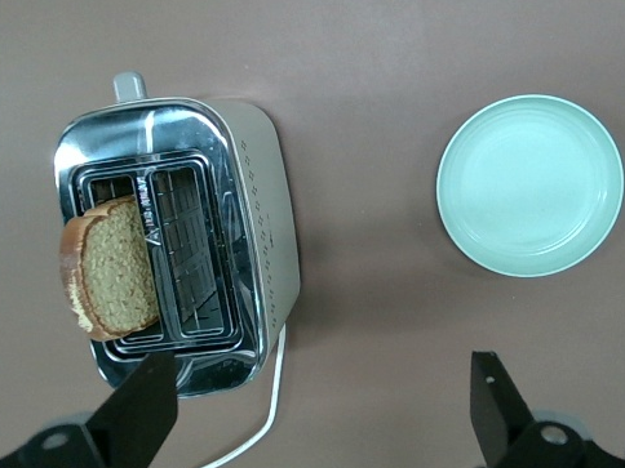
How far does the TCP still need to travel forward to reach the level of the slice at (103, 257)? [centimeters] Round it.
21 centimeters from the fingertips.
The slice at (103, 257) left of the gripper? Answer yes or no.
yes
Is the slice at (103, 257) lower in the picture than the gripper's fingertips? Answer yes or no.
No.
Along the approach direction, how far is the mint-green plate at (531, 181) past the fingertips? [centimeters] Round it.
Roughly 39 centimeters ahead of the tips.
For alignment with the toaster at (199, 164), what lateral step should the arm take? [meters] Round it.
It comes to 0.11 meters to the left.
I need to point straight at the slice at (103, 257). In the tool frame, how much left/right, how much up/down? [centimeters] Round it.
You'd move 18 centimeters to the left and 2 centimeters down.
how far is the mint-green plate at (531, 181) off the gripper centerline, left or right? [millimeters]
203 millimeters to the right, roughly.
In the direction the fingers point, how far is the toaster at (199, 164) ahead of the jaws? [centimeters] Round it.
It's 23 centimeters.
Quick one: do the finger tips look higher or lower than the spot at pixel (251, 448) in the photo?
In the photo, the finger tips appear higher than the spot at pixel (251, 448).
